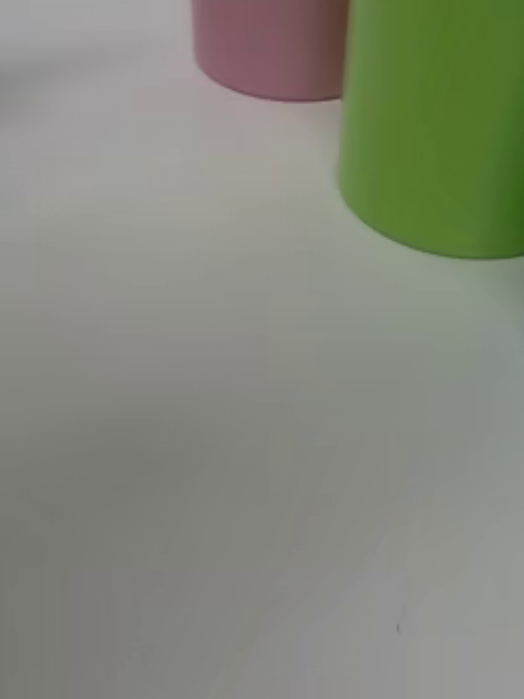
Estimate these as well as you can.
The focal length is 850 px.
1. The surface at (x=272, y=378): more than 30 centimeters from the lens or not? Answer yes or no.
yes
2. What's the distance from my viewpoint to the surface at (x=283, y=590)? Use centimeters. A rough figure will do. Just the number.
33
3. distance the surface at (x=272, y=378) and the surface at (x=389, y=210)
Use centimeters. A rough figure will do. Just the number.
13
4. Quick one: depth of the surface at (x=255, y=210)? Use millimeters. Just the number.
514
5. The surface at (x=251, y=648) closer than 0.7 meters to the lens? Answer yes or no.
yes
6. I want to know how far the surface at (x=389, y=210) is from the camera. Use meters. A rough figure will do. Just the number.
0.49
